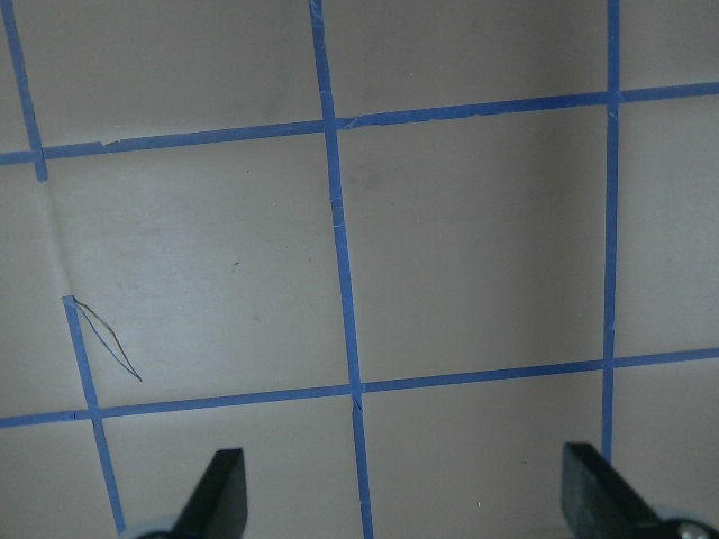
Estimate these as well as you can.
Query: Give me the direct distance from the spot at (25, 328) to the spot at (488, 65).
(A) 919 mm (B) 121 mm (C) 468 mm (D) 238 mm
Result: (C)
Query: what's the real distance the spot at (629, 147) to the spot at (636, 405)
(A) 246 mm (B) 956 mm (C) 387 mm (D) 608 mm
Result: (A)
Query: Camera distance of the spot at (187, 349)?
(A) 248 mm (B) 477 mm
Result: (B)
Query: How far away does the spot at (629, 147) sit from the point where this was shot?
(A) 447 mm (B) 304 mm
Result: (A)
Query: How far does the spot at (488, 65) lie from the point of view of this shot?
(A) 894 mm (B) 429 mm
Result: (B)
Query: Please tell me the depth of the spot at (692, 339) as seen from the camera.
(A) 488 mm (B) 237 mm (C) 115 mm (D) 1003 mm
Result: (A)
Query: Checking: how far is the spot at (636, 405) from my camera right now?
(A) 146 mm (B) 271 mm (C) 79 mm (D) 502 mm
Result: (D)
Query: Is the spot at (328, 429) nearer than 300 mm to the camera or not?
(A) Yes (B) No
Result: (B)
